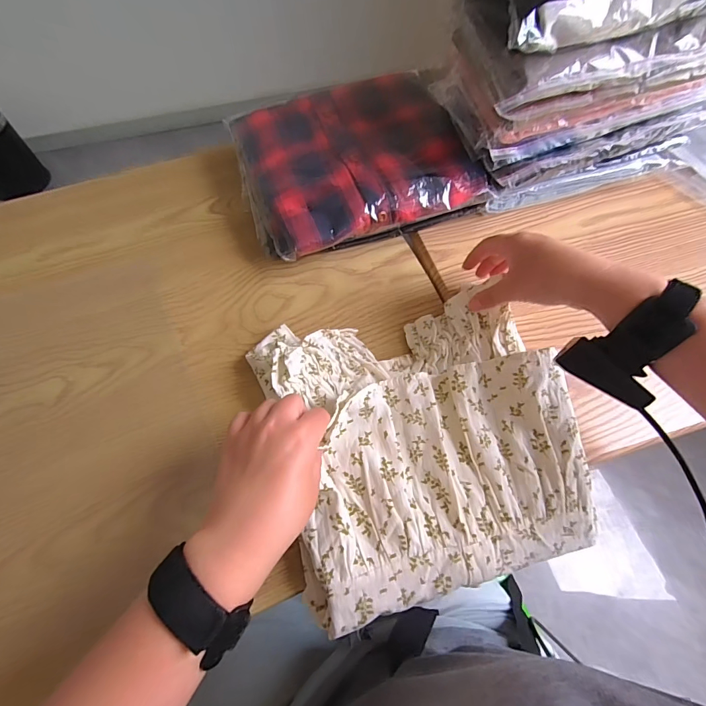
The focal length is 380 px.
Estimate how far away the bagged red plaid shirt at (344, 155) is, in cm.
48.9
